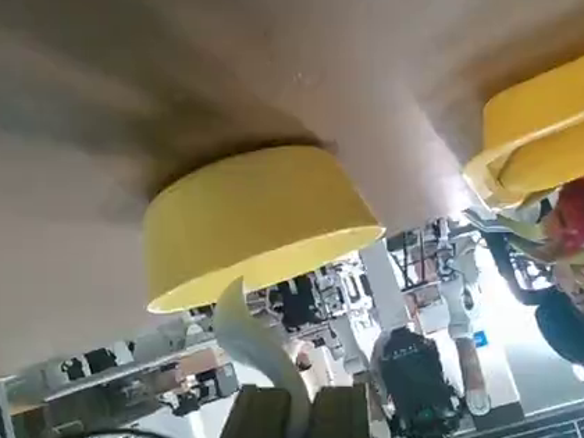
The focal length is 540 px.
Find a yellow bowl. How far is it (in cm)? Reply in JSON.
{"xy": [264, 216], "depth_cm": 21.1}
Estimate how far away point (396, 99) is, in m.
0.230
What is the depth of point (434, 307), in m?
5.352
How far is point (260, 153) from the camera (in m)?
0.225
